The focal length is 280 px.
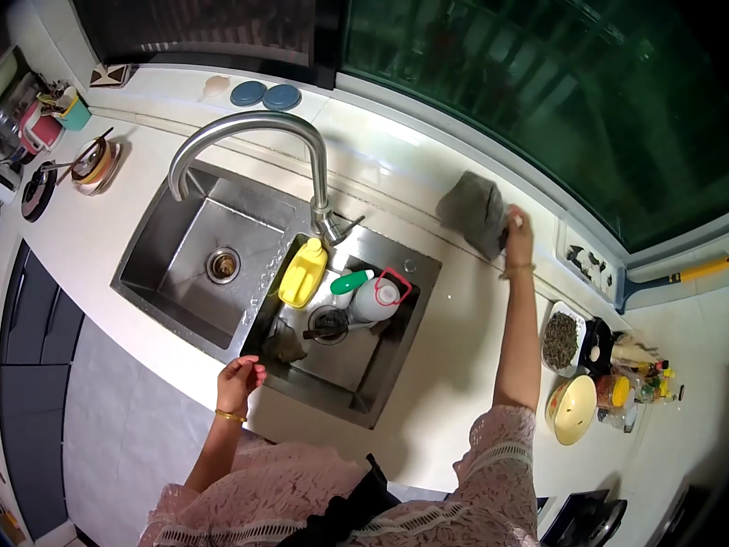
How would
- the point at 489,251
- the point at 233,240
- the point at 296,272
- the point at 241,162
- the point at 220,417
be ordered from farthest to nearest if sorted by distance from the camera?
the point at 233,240
the point at 241,162
the point at 296,272
the point at 489,251
the point at 220,417

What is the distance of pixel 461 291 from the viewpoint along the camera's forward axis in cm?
64.8

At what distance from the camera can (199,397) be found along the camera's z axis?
1.650 feet

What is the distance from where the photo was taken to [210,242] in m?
0.819

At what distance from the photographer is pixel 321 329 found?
0.762 metres

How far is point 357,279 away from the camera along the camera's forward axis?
58.5 cm

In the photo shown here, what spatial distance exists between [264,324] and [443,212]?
1.864 ft

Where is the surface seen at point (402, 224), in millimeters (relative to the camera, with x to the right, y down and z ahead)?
(92, -118, 665)

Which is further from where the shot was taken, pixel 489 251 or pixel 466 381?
pixel 466 381

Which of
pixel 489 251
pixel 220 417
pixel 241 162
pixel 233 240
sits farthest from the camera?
pixel 233 240

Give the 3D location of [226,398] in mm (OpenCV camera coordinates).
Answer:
(-211, 194, 366)

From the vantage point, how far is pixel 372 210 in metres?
0.653

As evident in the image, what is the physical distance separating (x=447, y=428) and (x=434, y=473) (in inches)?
4.58

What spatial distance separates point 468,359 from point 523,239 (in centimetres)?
33.6

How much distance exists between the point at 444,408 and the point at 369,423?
17.7 centimetres

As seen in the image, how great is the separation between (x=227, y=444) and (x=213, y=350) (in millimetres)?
249

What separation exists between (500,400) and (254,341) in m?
0.632

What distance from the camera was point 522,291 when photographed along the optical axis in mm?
386

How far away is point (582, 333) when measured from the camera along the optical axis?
68.7 cm

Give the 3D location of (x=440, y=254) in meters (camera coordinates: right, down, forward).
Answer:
(0.184, -0.045, 0.663)

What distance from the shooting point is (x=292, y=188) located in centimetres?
63.6

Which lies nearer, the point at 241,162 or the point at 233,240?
the point at 241,162
